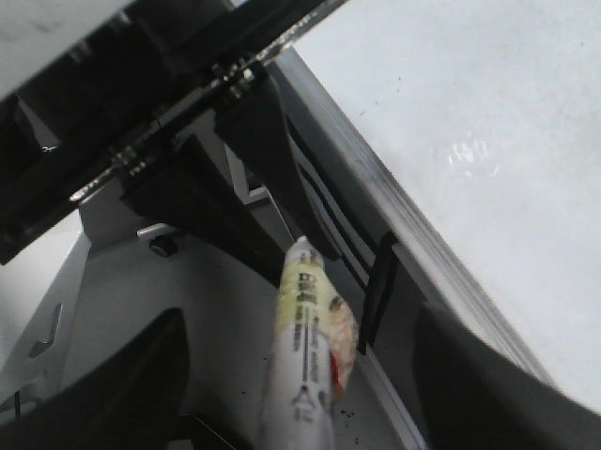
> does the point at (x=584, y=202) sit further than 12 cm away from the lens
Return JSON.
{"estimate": true}
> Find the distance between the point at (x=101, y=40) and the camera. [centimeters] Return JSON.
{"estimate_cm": 13.0}
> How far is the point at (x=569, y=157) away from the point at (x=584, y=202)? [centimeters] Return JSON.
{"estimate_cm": 2.3}
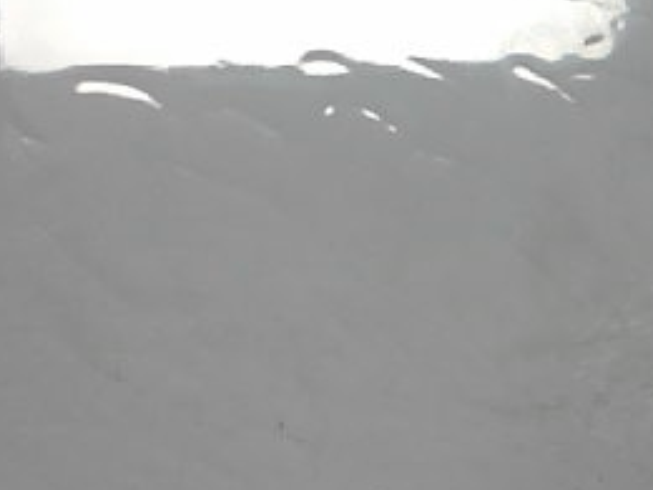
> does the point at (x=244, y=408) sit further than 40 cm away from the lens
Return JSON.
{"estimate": false}
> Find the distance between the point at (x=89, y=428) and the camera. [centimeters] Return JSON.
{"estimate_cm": 25.4}
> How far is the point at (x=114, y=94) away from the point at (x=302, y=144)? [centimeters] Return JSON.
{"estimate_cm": 4.1}
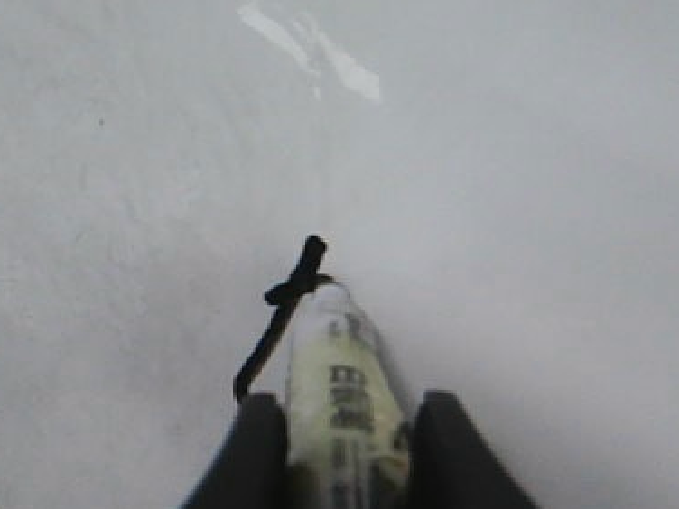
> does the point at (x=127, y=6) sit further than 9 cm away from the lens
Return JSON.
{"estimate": true}
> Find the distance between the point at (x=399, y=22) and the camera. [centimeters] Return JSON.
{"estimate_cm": 17.7}
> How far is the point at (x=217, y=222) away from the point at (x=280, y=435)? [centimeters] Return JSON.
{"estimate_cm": 10.8}
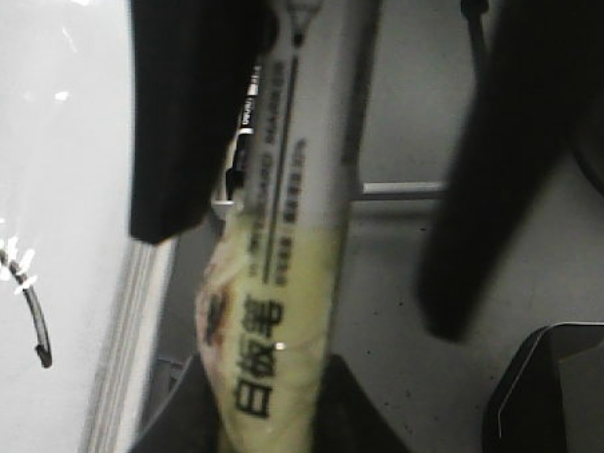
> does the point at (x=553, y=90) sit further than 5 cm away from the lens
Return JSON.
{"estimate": true}
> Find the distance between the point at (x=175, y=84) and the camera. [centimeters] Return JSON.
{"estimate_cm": 7.3}
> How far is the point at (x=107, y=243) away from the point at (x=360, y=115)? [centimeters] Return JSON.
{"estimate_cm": 18.3}
